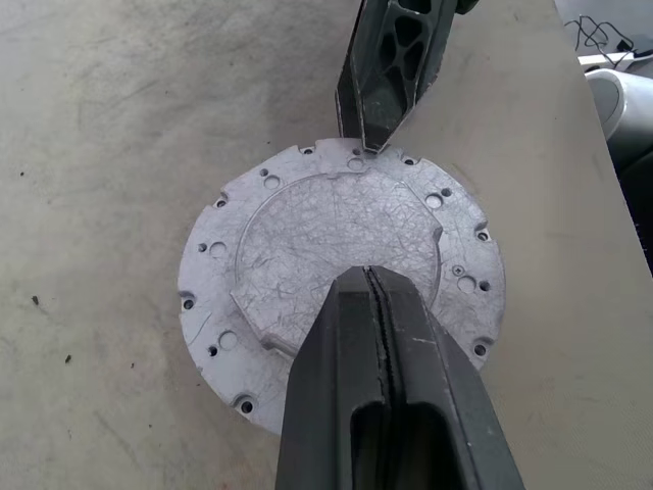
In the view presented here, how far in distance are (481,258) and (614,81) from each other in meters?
0.267

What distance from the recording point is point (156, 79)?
18.0cm

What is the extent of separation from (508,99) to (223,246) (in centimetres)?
13.5

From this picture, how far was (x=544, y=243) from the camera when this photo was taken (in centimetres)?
14.2

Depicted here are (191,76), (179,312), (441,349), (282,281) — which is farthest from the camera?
(191,76)

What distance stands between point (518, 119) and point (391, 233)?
9.3 centimetres

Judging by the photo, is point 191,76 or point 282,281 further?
point 191,76

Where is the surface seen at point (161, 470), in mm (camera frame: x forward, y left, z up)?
(117, 49, -66)

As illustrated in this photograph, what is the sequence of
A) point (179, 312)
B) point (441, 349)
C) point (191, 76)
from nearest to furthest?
point (441, 349) < point (179, 312) < point (191, 76)

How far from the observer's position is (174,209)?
0.152 m

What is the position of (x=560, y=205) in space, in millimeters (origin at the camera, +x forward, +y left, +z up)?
(148, -86, 16)

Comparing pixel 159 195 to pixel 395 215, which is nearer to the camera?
pixel 395 215

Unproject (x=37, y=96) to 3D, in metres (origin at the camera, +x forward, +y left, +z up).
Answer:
(0.179, 0.132, 0.069)

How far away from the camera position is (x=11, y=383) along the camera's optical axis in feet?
0.421

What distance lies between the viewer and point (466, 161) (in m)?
0.157

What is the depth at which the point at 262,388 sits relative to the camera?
9.7 centimetres

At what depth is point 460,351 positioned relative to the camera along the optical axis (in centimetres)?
6.7

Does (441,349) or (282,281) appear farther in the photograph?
(282,281)

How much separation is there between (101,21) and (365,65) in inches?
6.25

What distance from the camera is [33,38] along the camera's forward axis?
0.643 feet

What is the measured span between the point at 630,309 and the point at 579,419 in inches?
1.64

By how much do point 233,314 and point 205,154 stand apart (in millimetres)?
83

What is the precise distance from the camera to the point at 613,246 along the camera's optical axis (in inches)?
5.55
